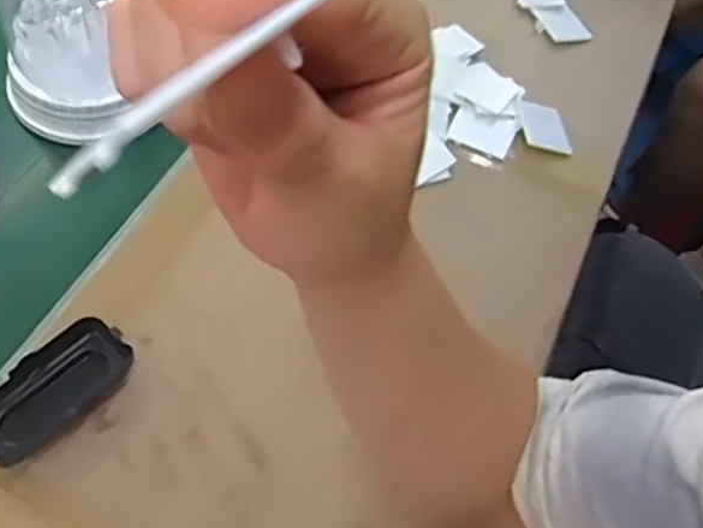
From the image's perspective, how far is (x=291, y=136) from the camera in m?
0.15

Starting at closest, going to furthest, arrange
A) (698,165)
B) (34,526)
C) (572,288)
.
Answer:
(34,526) < (572,288) < (698,165)

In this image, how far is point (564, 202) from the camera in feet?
2.04

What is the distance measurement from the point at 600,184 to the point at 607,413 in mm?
322

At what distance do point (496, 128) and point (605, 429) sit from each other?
1.168 ft

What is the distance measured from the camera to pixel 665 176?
45.21 inches

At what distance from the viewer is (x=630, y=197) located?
121.9 centimetres

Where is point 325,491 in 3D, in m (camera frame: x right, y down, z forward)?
(-0.018, 0.147, 0.451)

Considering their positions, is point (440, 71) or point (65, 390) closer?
point (65, 390)

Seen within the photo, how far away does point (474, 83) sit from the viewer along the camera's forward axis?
0.66 meters

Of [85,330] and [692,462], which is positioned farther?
[85,330]

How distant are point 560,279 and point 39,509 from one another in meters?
0.42

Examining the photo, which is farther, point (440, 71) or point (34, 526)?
point (440, 71)

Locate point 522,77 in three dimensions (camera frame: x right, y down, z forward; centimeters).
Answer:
(17.6, -19.4, 73.9)

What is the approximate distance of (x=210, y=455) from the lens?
45.8 centimetres

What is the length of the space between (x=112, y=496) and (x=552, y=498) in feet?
0.87

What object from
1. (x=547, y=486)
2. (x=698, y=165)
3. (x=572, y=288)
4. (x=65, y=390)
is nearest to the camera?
(x=547, y=486)

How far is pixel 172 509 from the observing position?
1.431 feet

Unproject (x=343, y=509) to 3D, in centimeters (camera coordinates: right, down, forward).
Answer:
(-0.6, 15.6, 44.6)

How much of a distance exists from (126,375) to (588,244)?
0.39 metres

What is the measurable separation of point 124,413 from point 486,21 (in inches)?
21.80

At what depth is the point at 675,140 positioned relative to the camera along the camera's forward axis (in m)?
1.07

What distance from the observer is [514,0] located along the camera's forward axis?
74.9cm
